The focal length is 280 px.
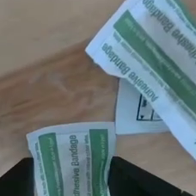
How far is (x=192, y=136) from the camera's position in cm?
10.0

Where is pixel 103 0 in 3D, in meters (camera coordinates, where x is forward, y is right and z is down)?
(0.086, 0.001, -0.029)

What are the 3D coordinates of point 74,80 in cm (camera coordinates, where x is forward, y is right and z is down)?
(9.2, -0.8, -0.6)

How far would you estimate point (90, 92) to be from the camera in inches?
3.72

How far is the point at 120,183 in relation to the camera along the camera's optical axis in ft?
0.306

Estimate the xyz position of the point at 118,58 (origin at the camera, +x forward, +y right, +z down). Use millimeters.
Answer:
(89, 6, -12)

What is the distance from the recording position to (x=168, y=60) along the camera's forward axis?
0.303ft

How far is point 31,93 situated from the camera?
0.091 metres

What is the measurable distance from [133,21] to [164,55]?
0.014m

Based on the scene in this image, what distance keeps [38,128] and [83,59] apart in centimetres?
2.8

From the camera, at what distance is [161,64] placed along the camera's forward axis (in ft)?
0.302

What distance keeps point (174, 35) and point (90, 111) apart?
1.35 inches

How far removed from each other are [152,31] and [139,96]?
21mm

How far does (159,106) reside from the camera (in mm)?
95

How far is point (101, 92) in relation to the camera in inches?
3.74

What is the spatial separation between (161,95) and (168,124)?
0.035ft

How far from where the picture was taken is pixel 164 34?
0.090 meters

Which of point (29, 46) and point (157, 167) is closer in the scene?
point (29, 46)

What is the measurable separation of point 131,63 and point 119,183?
0.039 m
